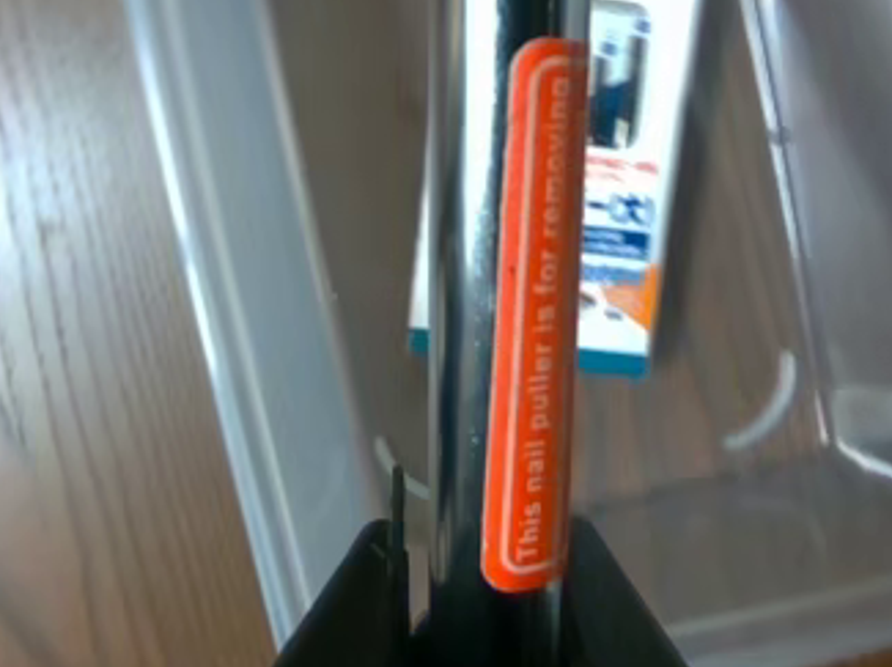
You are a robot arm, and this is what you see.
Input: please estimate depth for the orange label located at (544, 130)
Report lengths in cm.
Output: 6.5 centimeters or so.
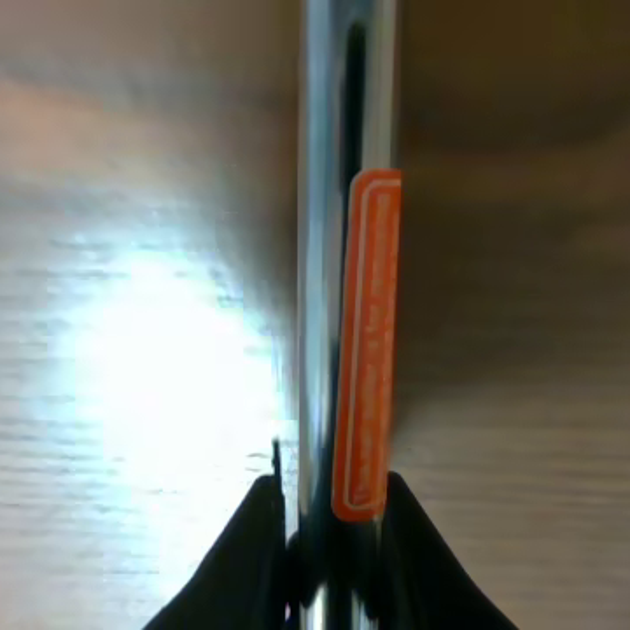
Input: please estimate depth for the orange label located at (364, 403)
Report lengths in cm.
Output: 6.3 centimeters or so.
